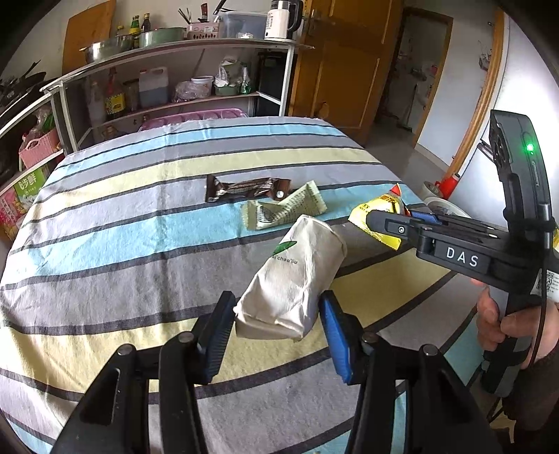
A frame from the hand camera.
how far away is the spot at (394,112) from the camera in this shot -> 2.535 metres
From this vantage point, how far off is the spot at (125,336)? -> 0.105 metres
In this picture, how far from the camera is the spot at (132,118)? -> 0.809 metres
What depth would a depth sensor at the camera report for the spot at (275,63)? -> 1.012 metres
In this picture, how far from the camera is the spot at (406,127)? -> 2.649 metres
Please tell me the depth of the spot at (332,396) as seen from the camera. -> 0.100 metres
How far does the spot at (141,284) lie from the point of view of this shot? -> 0.132 metres
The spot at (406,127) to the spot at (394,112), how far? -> 0.344 metres
